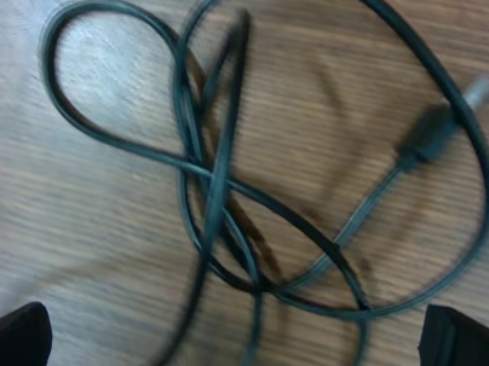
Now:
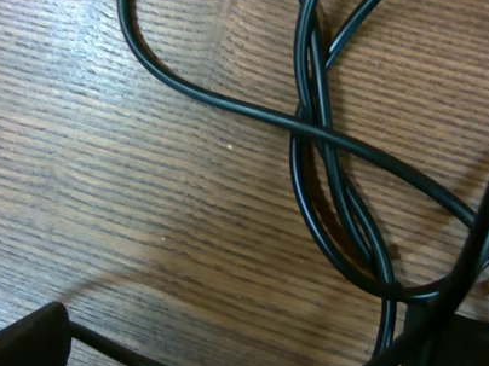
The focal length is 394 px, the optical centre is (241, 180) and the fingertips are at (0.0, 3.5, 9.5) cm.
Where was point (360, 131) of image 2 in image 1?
[236, 159]
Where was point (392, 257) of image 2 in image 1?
[269, 259]
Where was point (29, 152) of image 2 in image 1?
out of view
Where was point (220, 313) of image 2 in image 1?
[140, 311]
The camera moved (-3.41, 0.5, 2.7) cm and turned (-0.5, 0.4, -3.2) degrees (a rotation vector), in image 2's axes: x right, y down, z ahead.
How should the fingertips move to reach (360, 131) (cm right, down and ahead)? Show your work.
Match in image 1: (236, 159)
Lens distortion: small
Without the rotation = (236, 159) rotated by (0.5, -0.4, 3.2) degrees = (235, 155)
Disparity in x = 235 - 360 = -125 px
Pixels from centre = 235 - 241 = -6 px
Depth = (focal length · move right - pixels from centre · move ahead) / disparity = (394 · (-3.41) - (-6) · 2.7) / (-125) = (-1343.54 - (-16.2)) / (-125) = -1327.34 / (-125) = 10.6 cm
Right of the camera = (x - centre x) · depth / focal length = (360 - 241) · 10.6 / 394 = 3.2 cm
Down from the camera = (y - centre y) · depth / focal length = (131 - 180) · 10.6 / 394 = -1.3 cm
Offset = (right, down, depth) - fingertips = (3.2, -1.3, 10.6) - (0.0, 3.5, 9.5) = (3.2, -4.8, 1.1) cm
Between the fingers? no
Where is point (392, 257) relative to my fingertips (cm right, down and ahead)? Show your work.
Match in image 1: (269, 259)
Lens distortion: small
Without the rotation = (269, 259) rotated by (0.5, -0.4, 3.2) degrees = (262, 257)
Disparity in x = 262 - 392 = -130 px
Pixels from centre = 262 - 241 = 21 px
Depth = (focal length · move right - pixels from centre · move ahead) / disparity = (394 · (-3.41) - 21 · 2.7) / (-130) = (-1343.54 - 56.7) / (-130) = -1400.24 / (-130) = 10.8 cm
Right of the camera = (x - centre x) · depth / focal length = (392 - 241) · 10.8 / 394 = 4.1 cm
Down from the camera = (y - centre y) · depth / focal length = (257 - 180) · 10.8 / 394 = 2.1 cm
Offset = (right, down, depth) - fingertips = (4.1, 2.1, 10.8) - (0.0, 3.5, 9.5) = (4.1, -1.4, 1.3) cm
Between the fingers? no
